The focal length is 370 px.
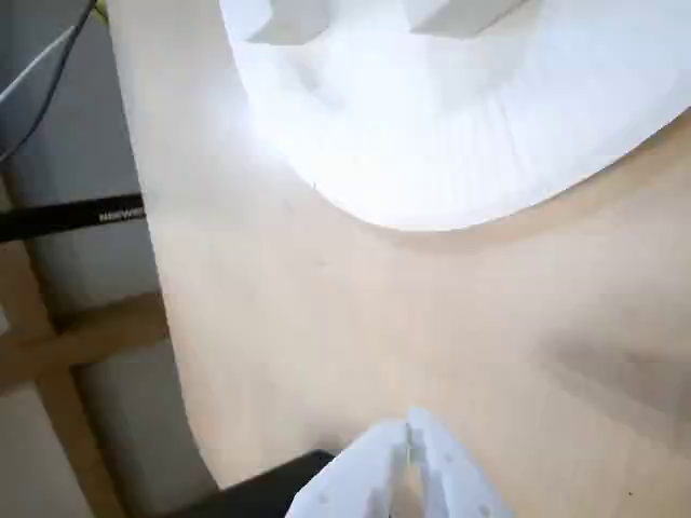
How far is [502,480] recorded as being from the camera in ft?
0.446

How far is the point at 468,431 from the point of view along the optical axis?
143mm
